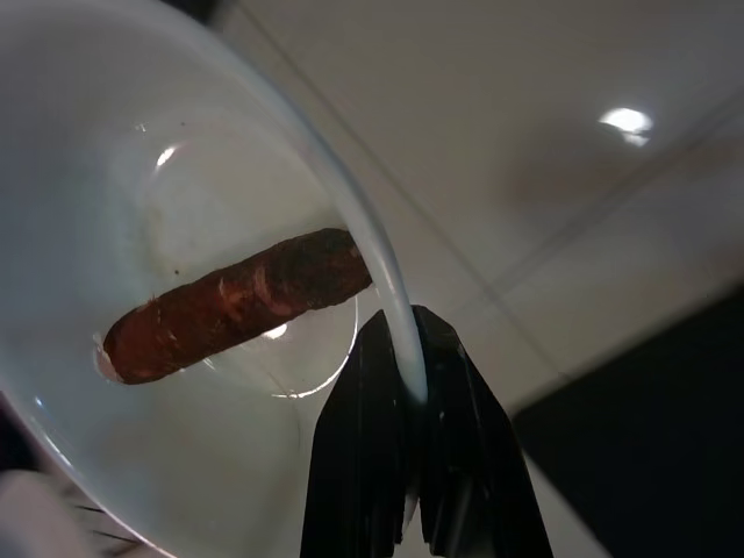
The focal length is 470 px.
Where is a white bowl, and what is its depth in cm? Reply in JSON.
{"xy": [173, 173], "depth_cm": 13.6}
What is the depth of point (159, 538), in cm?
14.1
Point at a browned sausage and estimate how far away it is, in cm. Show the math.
Position in the image: (233, 305)
Edge pixels: (214, 272), (243, 342)
Size in pixels = sqrt((243 - 214)**2 + (342 - 272)**2) = 76 px
Physical size ~ 2.0 cm
Distance = focal length * physical size / size in pixels = 470 * 2.0 / 76 = 12.4 cm
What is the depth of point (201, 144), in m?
0.12
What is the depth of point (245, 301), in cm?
11.7
